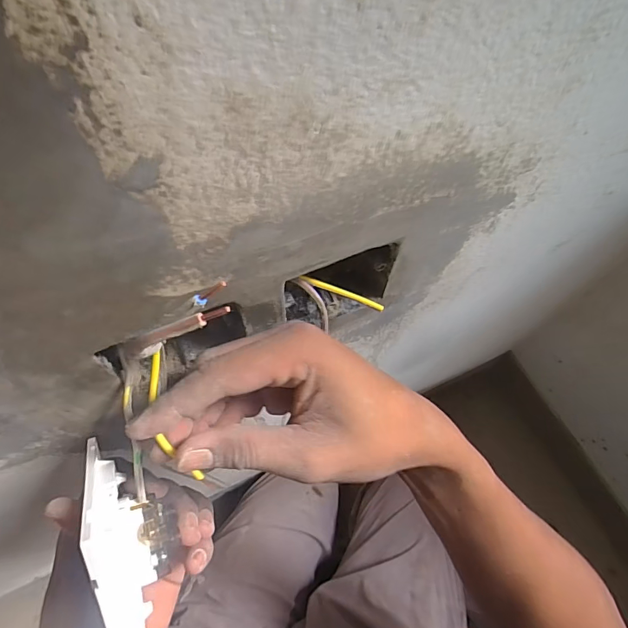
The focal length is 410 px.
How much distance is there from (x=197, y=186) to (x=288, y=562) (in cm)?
59.1

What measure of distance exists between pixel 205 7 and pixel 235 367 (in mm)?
129

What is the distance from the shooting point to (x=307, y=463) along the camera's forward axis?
0.186 m

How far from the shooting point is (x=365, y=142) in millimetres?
142

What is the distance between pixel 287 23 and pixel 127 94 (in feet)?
0.134

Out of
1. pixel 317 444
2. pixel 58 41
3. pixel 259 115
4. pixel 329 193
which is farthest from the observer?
pixel 317 444

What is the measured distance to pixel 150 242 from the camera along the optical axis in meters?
0.137

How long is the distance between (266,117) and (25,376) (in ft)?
0.474

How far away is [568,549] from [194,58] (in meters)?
0.337

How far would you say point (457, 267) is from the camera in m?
0.283

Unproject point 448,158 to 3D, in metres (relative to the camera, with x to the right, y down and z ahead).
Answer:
(0.056, -0.065, 0.171)

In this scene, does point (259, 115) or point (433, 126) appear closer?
point (259, 115)

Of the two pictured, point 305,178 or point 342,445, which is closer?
point 305,178

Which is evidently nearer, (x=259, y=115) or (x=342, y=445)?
(x=259, y=115)

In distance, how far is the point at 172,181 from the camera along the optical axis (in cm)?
12.0

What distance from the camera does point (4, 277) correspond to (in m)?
0.123

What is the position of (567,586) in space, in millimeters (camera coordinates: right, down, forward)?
(158, 170, 254)

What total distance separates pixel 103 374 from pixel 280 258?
104 millimetres

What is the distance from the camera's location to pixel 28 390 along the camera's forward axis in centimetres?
17.8

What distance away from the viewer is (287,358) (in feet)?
0.610

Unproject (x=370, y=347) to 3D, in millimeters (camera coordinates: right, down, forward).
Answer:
(49, 30, 358)

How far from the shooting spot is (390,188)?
0.561 ft

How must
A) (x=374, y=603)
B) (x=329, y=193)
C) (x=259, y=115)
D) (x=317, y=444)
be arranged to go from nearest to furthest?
(x=259, y=115), (x=329, y=193), (x=317, y=444), (x=374, y=603)
